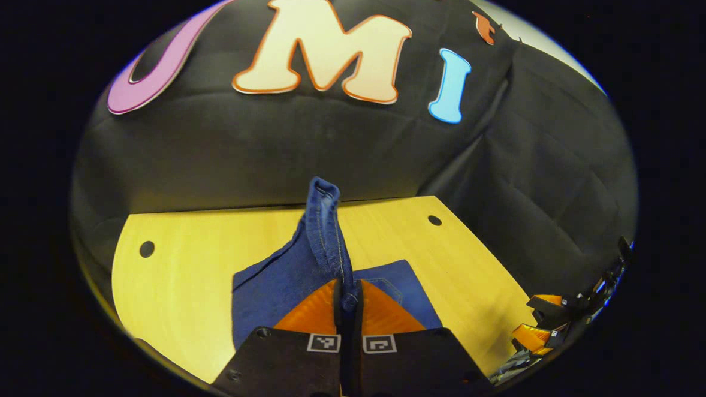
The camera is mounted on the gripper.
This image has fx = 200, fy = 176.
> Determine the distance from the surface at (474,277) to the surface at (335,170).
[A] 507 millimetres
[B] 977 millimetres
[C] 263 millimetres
A
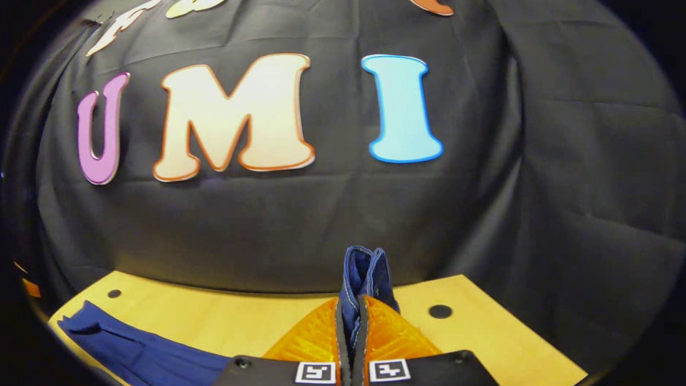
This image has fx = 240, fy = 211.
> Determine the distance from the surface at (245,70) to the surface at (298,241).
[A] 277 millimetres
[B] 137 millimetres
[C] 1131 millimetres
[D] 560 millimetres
D
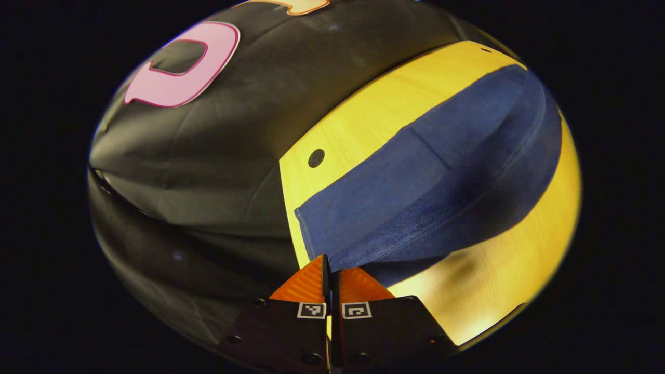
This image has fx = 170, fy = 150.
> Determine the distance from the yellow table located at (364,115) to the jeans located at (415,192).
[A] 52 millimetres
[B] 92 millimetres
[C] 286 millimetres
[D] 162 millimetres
C
